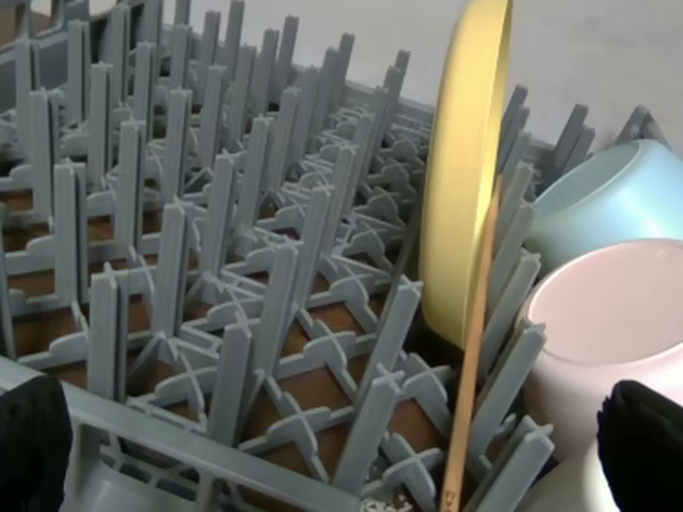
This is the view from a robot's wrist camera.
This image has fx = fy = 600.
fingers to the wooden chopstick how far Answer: It measures 177 millimeters.
